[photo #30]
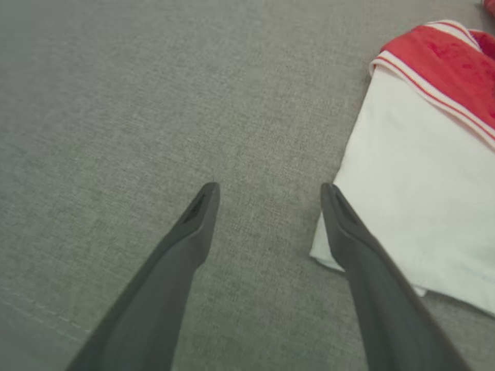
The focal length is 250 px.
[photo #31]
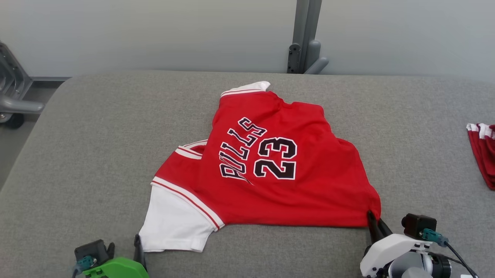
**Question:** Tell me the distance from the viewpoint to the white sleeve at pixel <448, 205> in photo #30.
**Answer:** around 0.119 m

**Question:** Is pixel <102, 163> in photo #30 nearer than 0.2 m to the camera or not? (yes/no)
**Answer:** yes

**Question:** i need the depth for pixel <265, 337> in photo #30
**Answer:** around 0.104 m

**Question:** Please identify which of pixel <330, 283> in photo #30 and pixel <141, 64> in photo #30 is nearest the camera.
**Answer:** pixel <330, 283> in photo #30

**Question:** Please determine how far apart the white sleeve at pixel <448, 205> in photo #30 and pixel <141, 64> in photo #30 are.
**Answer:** around 0.190 m

